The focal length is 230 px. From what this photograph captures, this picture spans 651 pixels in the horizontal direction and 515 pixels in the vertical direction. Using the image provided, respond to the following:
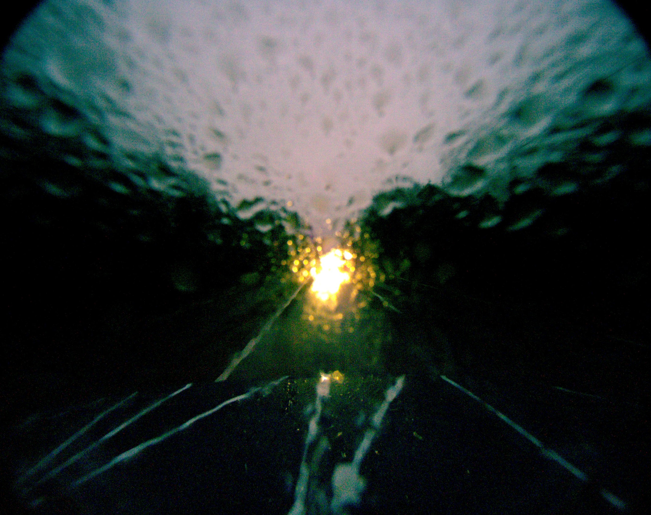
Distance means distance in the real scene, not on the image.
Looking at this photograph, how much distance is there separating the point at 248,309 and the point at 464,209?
20.8 meters

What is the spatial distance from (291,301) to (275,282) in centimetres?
963

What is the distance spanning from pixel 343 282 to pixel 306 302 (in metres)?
6.98

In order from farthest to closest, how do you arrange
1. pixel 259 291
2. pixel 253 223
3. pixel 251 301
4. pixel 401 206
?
pixel 401 206
pixel 253 223
pixel 259 291
pixel 251 301

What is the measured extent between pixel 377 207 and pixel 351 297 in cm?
4860

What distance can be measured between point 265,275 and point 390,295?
84.2 feet

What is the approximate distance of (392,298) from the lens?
908 cm

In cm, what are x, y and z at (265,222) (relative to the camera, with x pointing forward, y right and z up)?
(3497, -937, 574)

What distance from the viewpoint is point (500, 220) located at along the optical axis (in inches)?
687

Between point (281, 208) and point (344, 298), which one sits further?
point (281, 208)

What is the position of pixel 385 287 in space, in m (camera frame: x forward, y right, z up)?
(12.38, 3.17, -1.49)

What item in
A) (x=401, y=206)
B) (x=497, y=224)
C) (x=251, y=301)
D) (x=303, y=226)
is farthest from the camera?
(x=303, y=226)

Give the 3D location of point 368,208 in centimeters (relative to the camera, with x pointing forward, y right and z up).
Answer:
(5630, 1035, 1269)

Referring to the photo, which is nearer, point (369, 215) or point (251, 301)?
point (251, 301)

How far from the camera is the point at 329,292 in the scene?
1099 cm

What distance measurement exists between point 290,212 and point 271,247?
2038 cm

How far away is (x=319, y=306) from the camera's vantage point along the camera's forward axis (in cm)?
776

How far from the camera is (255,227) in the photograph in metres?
27.0

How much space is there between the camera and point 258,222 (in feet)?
93.4

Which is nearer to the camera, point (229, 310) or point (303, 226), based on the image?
point (229, 310)

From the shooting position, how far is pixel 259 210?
32.4 m

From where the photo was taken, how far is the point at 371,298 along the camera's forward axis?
29.9ft

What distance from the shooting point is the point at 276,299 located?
1008 cm
